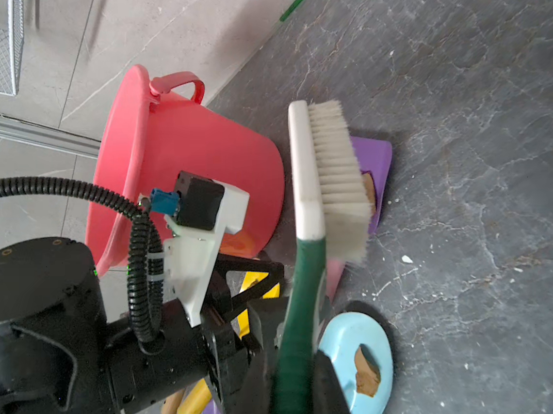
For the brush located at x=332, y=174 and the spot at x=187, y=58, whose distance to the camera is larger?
The spot at x=187, y=58.

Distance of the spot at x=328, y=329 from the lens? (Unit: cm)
29.7 centimeters.

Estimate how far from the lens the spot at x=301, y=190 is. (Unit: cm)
11.9 centimeters.

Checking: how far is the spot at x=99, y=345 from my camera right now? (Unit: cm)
18.9 centimeters.

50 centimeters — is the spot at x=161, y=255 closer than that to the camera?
Yep.

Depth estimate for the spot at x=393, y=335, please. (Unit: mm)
258 millimeters.

